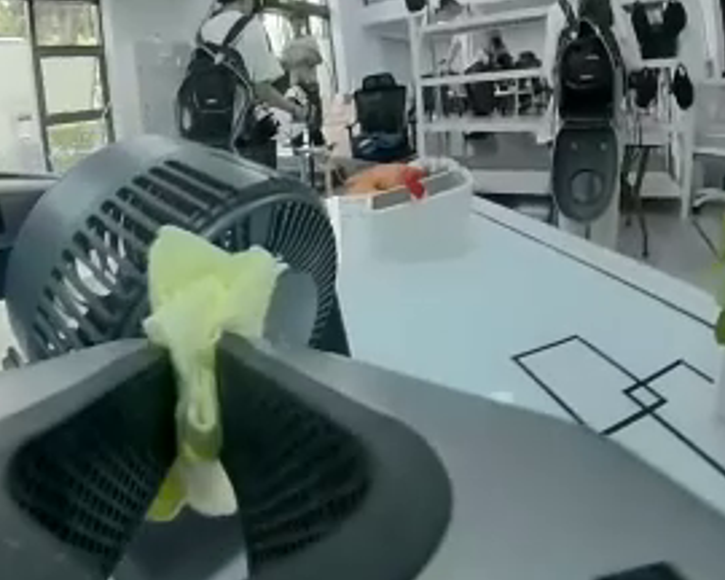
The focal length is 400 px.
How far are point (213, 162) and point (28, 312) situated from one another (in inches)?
3.73

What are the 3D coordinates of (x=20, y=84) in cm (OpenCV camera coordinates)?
(-349.5, -196.3, 279.0)

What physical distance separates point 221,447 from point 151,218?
0.248 ft

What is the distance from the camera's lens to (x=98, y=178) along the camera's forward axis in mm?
128

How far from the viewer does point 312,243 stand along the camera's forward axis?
18.4 cm

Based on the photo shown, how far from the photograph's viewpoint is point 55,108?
3.258m

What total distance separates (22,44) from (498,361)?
4.913 m

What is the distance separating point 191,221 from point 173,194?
0.050 feet

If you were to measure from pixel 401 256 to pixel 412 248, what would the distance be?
1.7 cm

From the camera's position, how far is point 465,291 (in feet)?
1.472

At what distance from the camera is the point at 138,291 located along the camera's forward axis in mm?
118

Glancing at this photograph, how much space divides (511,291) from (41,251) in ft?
1.371

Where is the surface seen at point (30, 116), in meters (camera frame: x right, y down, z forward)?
(-3.451, -1.653, 3.025)

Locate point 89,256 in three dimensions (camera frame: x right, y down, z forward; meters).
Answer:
(-0.091, -0.006, 0.119)

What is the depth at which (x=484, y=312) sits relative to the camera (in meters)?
0.412

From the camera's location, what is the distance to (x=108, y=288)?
0.388 ft

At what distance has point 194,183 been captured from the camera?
0.432 ft

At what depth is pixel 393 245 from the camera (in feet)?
1.646
